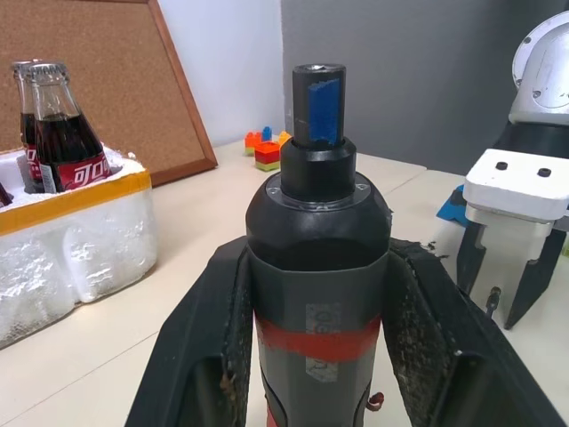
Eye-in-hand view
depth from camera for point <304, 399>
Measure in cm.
approximately 9.2 cm
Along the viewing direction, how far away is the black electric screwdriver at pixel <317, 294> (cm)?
approximately 7.5 cm
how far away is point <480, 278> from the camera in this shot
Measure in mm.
approximately 246 mm
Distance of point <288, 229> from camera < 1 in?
no
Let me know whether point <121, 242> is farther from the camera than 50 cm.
no
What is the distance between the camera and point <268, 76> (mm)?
approximately 811 mm
